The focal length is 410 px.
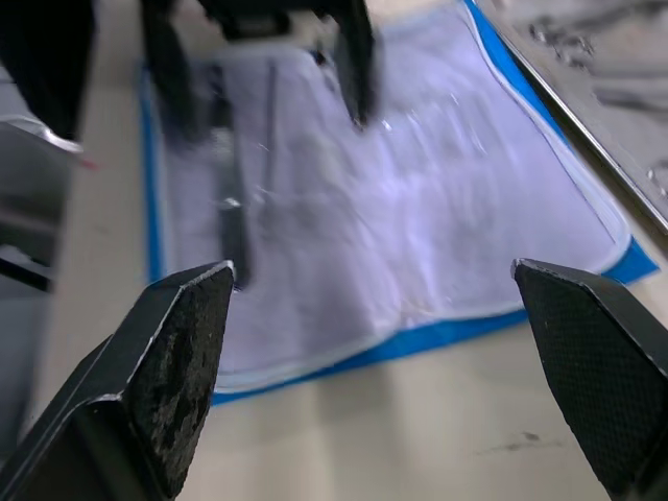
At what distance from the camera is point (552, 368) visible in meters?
0.08

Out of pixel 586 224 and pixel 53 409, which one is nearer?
pixel 53 409

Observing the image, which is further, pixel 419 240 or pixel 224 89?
pixel 224 89

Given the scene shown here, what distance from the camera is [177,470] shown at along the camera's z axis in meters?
0.07

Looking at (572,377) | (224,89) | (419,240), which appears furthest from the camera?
(224,89)

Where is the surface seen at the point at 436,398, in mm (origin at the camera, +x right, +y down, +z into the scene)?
(36, 54, 144)

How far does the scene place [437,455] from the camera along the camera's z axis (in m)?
0.14

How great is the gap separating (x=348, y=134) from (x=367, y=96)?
19 millimetres

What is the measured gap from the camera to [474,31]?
0.701ft

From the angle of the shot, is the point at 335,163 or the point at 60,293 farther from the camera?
the point at 335,163

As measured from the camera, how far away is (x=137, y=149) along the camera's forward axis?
0.18 meters

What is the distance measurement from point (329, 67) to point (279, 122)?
4.2 cm

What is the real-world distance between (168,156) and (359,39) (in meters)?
0.10

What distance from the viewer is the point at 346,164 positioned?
7.18 inches

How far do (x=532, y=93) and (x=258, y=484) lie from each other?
20.9 cm

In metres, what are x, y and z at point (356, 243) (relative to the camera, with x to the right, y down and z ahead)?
(0.009, -0.001, 0.166)

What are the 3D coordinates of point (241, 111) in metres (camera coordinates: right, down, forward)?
(-0.043, -0.064, 0.192)

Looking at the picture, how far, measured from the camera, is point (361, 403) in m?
0.14

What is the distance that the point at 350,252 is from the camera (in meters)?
0.16

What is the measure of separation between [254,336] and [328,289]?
0.106 feet

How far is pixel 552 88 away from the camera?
22.0 cm

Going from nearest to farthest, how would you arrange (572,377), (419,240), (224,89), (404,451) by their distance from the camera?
(572,377) < (404,451) < (419,240) < (224,89)

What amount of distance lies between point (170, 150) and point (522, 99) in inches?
6.55
